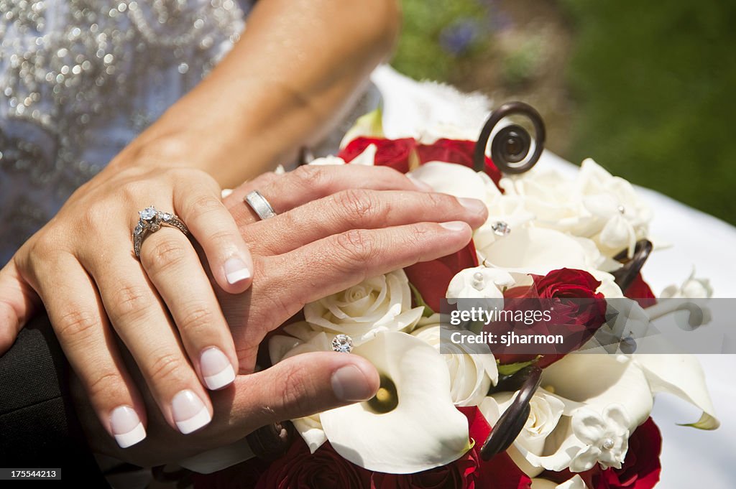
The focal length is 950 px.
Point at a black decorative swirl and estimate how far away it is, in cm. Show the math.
Position in the image: (513, 411)
Edges: (489, 459), (533, 365)
Apparent size = √((533 - 489)² + (459 - 365)²) = 104 px
True size ≈ 4.1 cm
Depth = focal length · true size / apparent size = 950 · 4.1 / 104 = 37.5 cm
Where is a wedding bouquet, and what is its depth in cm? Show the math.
Position in the image: (489, 381)
Edges: (195, 485), (651, 216)
Apparent size = √((651 - 195)² + (485 - 216)²) = 529 px
True size ≈ 22.0 cm
Depth = focal length · true size / apparent size = 950 · 22.0 / 529 = 39.5 cm
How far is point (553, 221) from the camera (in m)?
0.44
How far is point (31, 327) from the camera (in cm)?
43.0
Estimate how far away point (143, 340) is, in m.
0.39
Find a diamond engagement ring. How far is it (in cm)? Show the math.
Position in the image: (154, 225)
Edges: (133, 235), (175, 215)
Apparent size = √((175 - 133)² + (235 - 215)²) = 47 px
True size ≈ 2.0 cm
Depth = focal length · true size / apparent size = 950 · 2.0 / 47 = 40.4 cm
